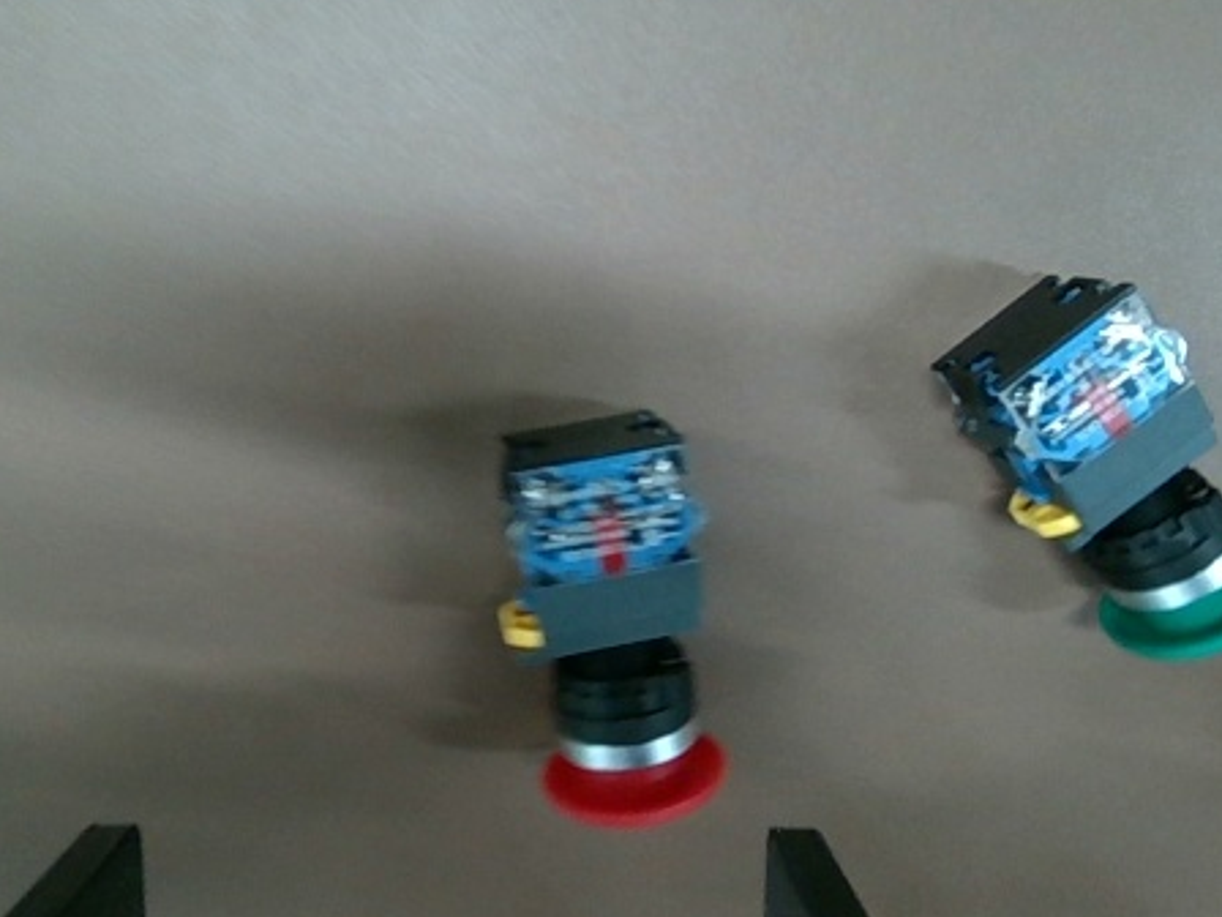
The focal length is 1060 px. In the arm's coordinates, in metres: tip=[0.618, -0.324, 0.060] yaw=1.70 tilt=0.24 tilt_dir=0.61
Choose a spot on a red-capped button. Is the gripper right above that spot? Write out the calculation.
Red-capped button: pixel (606, 604)
Going straight down, the gripper lands at: (439, 647)
Offset right in the picture: about 0.031 m
Offset up in the picture: about 0.020 m
Picture right, in the arm's axes = (cos(yaw), sin(yaw)) = (cos(1.70), sin(1.70)) = (-0.129, 0.992)
Picture up, in the arm's axes = (-sin(yaw), cos(yaw)) = (-0.992, -0.129)
Move = offset right * picture right + offset up * picture up = 0.031 * (-0.129, 0.992) + 0.020 * (-0.992, -0.129) = (-0.024, 0.028) m
New position = tip + move = (0.618, -0.324) + (-0.024, 0.028) = (0.594, -0.296) m
Distance to move = sqrt((-0.024)^2 + 0.028^2) = 0.037 m
Lined up (within 0.02 m)? 0.037 >= 0.02, so no
